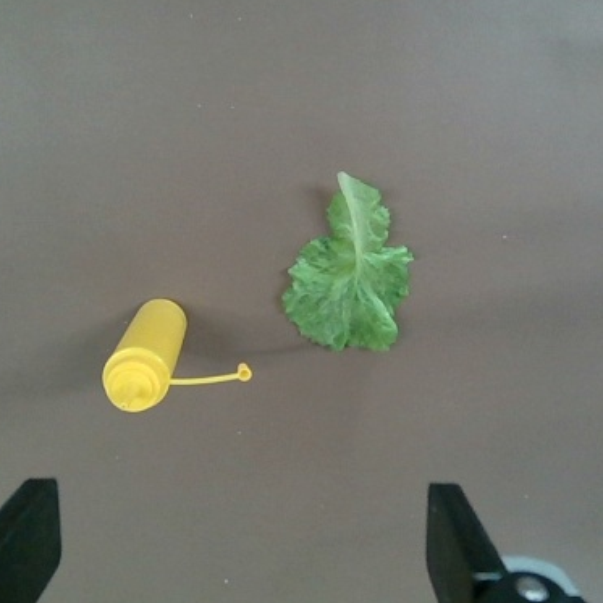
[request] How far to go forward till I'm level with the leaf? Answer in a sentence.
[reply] The forward distance from the fingertips along the gripper's axis to the leaf is 409 millimetres.
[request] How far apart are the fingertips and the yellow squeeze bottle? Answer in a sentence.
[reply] From the end effector fingertips to the yellow squeeze bottle it is 269 millimetres.
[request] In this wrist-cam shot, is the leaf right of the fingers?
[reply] yes
